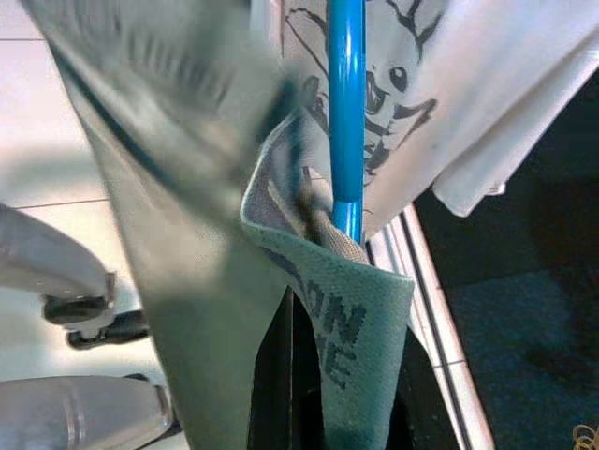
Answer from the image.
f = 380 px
The distance from the camera to the spot at (24,269) minus the distance to the spot at (26,434) comes out to 0.114 m.
The straight-line distance between the spot at (26,434) and the spot at (340,93) is 0.386 m.
Of the pair the spot at (410,398) and the spot at (415,52), the one farther out is the spot at (415,52).
The camera is separated from the spot at (340,93) by 0.078 m.
Measured from the camera, the spot at (80,318) is 0.563 m away.
Between the spot at (24,269) and the spot at (415,52), the distance is 0.488 m.
